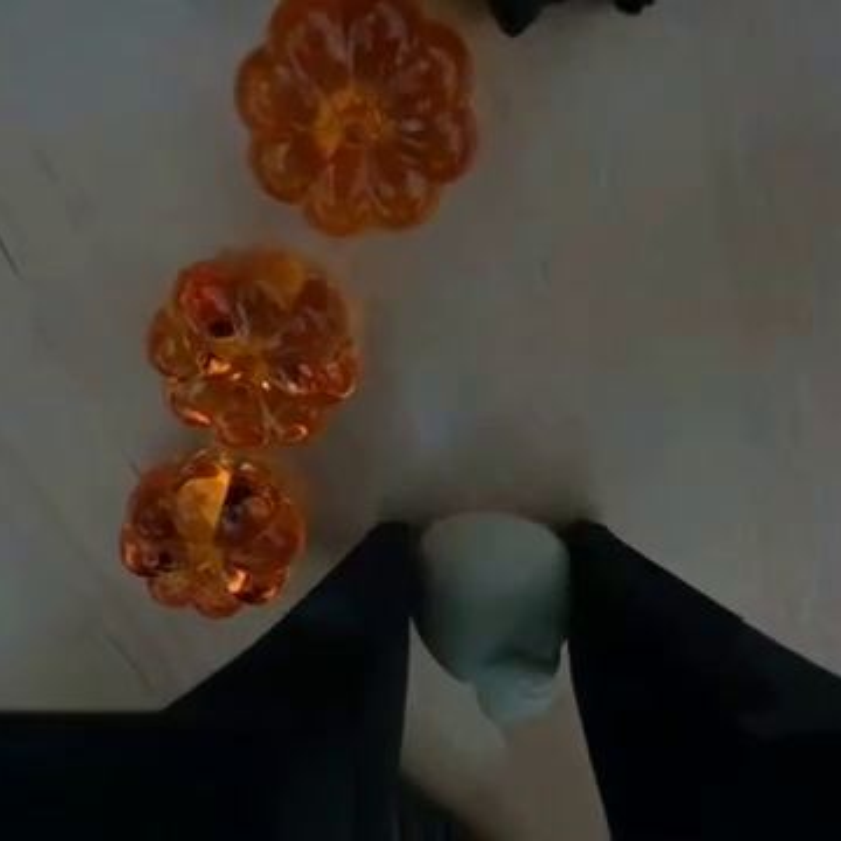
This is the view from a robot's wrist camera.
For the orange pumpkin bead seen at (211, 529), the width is 2 centimetres.
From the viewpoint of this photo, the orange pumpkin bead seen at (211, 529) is 9 centimetres away.
